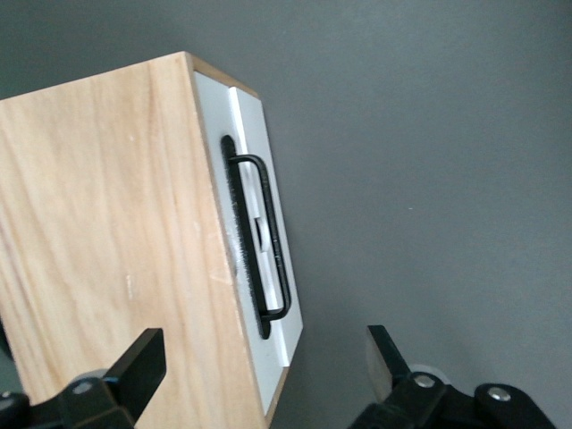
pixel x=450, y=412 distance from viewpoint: 4in
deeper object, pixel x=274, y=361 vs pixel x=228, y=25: pixel x=228, y=25
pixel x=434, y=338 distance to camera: 19in
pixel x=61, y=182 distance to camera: 12in
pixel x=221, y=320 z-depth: 12in
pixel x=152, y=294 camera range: 12in
